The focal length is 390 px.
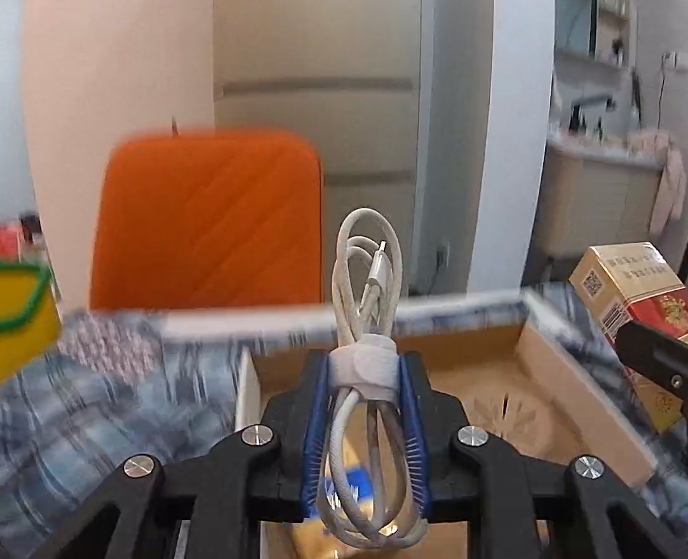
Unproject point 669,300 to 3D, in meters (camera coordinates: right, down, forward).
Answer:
(0.146, 0.012, 0.131)

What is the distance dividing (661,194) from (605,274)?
1.72m

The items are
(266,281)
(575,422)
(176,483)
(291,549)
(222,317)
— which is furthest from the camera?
(266,281)

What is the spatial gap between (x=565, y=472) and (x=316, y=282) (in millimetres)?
371

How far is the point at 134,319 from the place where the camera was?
361mm

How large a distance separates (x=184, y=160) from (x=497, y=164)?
975mm

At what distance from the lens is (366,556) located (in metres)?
0.17

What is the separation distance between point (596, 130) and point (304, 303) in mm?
1823

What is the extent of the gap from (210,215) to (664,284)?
445 mm

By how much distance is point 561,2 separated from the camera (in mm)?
1221

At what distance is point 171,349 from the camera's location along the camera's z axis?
13.02 inches

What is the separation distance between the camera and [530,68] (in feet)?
3.21

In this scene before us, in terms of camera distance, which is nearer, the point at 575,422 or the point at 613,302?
the point at 613,302

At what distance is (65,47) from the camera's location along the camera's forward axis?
3.336 feet

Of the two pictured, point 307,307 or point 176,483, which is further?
point 307,307

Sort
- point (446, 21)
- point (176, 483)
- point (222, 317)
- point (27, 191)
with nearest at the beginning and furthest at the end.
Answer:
point (176, 483)
point (222, 317)
point (446, 21)
point (27, 191)

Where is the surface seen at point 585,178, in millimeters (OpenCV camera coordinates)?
(866, -356, 1176)

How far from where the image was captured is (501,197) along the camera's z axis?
3.832ft

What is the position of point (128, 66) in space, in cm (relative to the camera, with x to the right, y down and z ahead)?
(-80.7, -77.0, 112.1)

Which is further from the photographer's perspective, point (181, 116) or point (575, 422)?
point (181, 116)

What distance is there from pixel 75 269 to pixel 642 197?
8.174 feet

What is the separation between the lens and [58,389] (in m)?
0.24

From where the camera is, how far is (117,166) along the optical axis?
0.47 m
